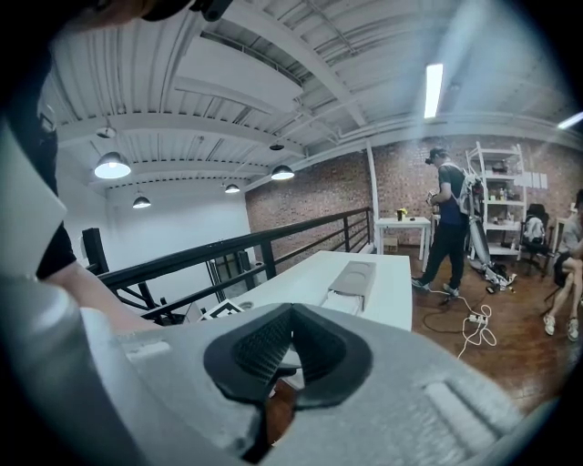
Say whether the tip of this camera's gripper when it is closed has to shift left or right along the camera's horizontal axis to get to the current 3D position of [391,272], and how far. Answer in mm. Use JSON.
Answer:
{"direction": "right", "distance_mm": 437}

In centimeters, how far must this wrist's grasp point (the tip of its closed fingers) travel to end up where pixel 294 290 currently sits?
47.6

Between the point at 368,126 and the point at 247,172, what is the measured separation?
3.60 meters

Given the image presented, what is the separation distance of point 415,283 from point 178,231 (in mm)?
6221

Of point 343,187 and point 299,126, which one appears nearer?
point 299,126

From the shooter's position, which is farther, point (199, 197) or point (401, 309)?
point (199, 197)

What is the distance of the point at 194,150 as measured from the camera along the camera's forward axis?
8.306 ft

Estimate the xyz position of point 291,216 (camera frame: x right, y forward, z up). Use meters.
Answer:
(-0.085, 4.479, 0.624)

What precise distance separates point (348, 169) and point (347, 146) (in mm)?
559

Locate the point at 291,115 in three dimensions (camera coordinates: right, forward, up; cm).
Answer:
(-4.8, 206.8, 221.7)

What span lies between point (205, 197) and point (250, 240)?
16.638 ft

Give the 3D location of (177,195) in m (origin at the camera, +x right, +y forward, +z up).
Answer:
(-4.035, 3.847, 1.389)

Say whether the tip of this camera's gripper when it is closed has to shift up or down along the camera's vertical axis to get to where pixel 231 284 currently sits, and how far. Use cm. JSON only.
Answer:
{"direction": "down", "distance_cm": 21.7}

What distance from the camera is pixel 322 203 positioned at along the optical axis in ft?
11.91

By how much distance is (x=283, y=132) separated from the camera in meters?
2.65

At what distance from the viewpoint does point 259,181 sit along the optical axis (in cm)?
487.4

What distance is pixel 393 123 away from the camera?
1.79m

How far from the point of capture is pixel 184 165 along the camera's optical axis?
2.81 metres

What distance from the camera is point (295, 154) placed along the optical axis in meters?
3.35

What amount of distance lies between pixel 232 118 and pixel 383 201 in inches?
133.61

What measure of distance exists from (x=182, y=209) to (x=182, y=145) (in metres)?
2.61

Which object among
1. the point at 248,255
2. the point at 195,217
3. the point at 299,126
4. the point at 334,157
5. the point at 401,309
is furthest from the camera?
the point at 248,255

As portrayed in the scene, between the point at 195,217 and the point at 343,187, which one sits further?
the point at 195,217

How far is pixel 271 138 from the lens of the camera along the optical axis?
263.3 centimetres

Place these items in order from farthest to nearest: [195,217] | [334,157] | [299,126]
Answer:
[195,217], [334,157], [299,126]

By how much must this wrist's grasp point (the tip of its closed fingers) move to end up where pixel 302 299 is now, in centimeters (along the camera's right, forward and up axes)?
(4.1, 37.2, -18.5)

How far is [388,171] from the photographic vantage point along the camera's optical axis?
2433 millimetres
